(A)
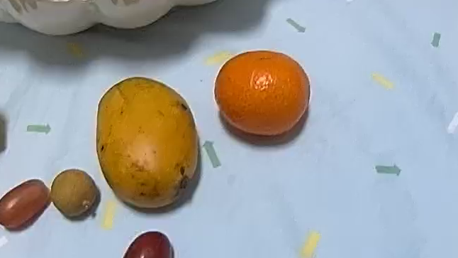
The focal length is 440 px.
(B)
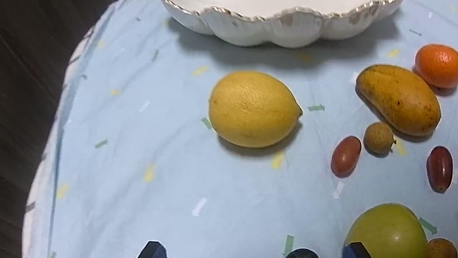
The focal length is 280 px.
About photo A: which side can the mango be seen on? left
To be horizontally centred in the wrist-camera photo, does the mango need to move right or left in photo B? left
